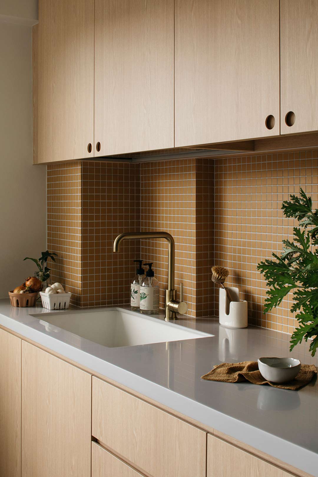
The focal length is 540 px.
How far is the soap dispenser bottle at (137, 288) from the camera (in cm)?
247.1
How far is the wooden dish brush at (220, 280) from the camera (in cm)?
214.8
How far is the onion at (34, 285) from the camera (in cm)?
258.0
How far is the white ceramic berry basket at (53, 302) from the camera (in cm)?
250.8
